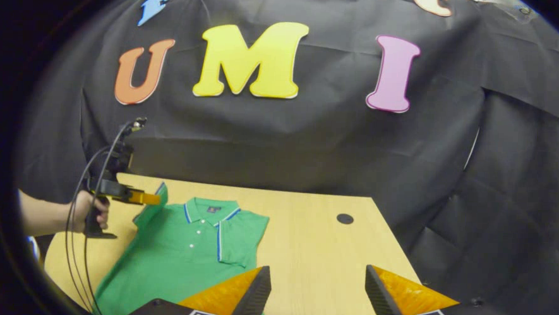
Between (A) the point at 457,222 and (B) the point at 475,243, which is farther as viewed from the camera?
(A) the point at 457,222

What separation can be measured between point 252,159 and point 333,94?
35.1cm

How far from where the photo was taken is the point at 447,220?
2.013ft

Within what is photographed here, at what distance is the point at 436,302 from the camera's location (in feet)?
0.173

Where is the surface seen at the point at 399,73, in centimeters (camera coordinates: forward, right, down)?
(50.8, 35.7, -31.9)

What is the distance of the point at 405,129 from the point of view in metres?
0.579

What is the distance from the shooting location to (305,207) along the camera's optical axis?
0.628m

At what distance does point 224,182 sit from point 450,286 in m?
1.139

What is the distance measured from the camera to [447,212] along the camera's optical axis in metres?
0.624

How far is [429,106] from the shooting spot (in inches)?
20.90

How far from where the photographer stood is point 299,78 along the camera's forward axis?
1.868 ft

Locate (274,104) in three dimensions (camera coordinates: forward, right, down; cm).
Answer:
(60.8, -2.0, -18.5)

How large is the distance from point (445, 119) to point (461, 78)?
8.33 inches

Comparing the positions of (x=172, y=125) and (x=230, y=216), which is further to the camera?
(x=172, y=125)

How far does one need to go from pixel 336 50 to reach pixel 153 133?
702mm

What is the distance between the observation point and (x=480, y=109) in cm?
47.2

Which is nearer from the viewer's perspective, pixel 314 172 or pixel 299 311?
pixel 299 311

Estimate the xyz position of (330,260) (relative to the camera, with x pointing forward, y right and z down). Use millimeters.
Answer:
(408, 112, 273)

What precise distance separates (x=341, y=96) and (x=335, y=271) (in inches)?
21.50

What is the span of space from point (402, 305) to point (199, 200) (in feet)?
2.116

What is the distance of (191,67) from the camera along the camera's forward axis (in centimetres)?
58.0
